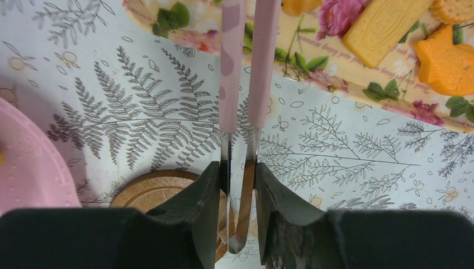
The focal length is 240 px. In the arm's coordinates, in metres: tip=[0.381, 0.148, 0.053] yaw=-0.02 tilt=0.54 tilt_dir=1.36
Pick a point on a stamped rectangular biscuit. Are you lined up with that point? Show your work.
Stamped rectangular biscuit: at (389, 16)
Going straight down, the gripper lands at: (231, 139)
Offset right in the image ≈ 0.106 m
Offset up in the image ≈ 0.088 m
Image right, in the arm's axes = (cos(yaw), sin(yaw)) = (cos(-0.02), sin(-0.02)) = (1.000, -0.020)
Image up, in the arm's axes = (-sin(yaw), cos(yaw)) = (0.020, 1.000)
Move = offset right · image right + offset up · image up = 0.106 · (1.000, -0.020) + 0.088 · (0.020, 1.000) = (0.108, 0.086) m
Goal = tip + move = (0.381, 0.148) + (0.108, 0.086) = (0.489, 0.234) m
Length of the move = √(0.108² + 0.086²) = 0.138 m
Lined up (within 0.02 m)? 0.138 ≥ 0.02, so no
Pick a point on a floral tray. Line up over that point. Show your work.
Floral tray: at (314, 61)
Going straight down, the gripper lands at: (231, 139)
Offset right in the image ≈ 0.062 m
Offset up in the image ≈ 0.059 m
Image right, in the arm's axes = (cos(yaw), sin(yaw)) = (cos(-0.02), sin(-0.02)) = (1.000, -0.020)
Image up, in the arm's axes = (-sin(yaw), cos(yaw)) = (0.020, 1.000)
Move = offset right · image right + offset up · image up = 0.062 · (1.000, -0.020) + 0.059 · (0.020, 1.000) = (0.063, 0.058) m
Goal = tip + move = (0.381, 0.148) + (0.063, 0.058) = (0.444, 0.206) m
Length of the move = √(0.063² + 0.058²) = 0.086 m
Lined up before moving (within 0.02 m)? 0.086 ≥ 0.02, so no
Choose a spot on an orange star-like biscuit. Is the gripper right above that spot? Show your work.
Orange star-like biscuit: at (446, 58)
Going straight down, the gripper lands at: (231, 139)
Offset right in the image ≈ 0.154 m
Offset up in the image ≈ 0.061 m
Image right, in the arm's axes = (cos(yaw), sin(yaw)) = (cos(-0.02), sin(-0.02)) = (1.000, -0.020)
Image up, in the arm's axes = (-sin(yaw), cos(yaw)) = (0.020, 1.000)
Move = offset right · image right + offset up · image up = 0.154 · (1.000, -0.020) + 0.061 · (0.020, 1.000) = (0.155, 0.058) m
Goal = tip + move = (0.381, 0.148) + (0.155, 0.058) = (0.536, 0.206) m
Length of the move = √(0.155² + 0.058²) = 0.165 m
Lined up (within 0.02 m)? 0.165 ≥ 0.02, so no
